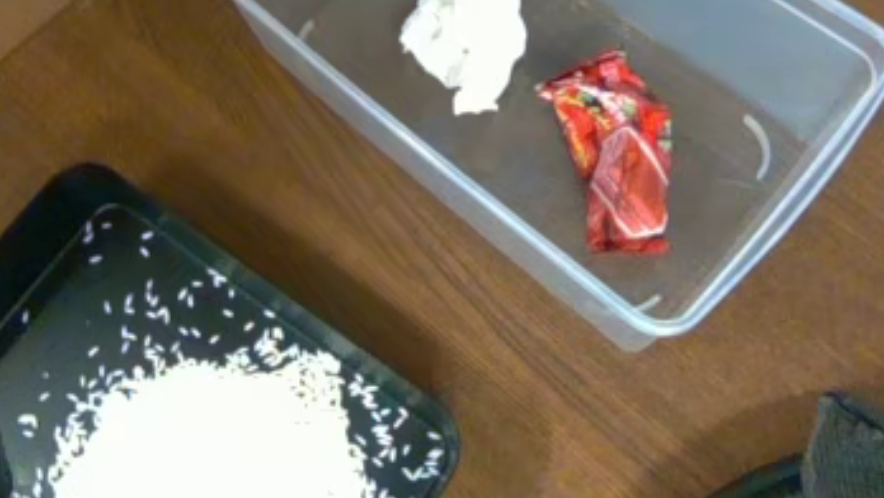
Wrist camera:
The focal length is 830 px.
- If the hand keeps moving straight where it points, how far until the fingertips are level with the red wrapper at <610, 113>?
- 0.335 m.
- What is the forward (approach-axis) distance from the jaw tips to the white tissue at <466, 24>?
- 0.396 m.
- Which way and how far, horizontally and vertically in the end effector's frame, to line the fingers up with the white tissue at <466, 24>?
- Right by 0.029 m; down by 0.075 m.
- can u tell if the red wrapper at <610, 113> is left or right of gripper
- Right.
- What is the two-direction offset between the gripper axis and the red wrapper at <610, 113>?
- Right by 0.104 m; down by 0.105 m.
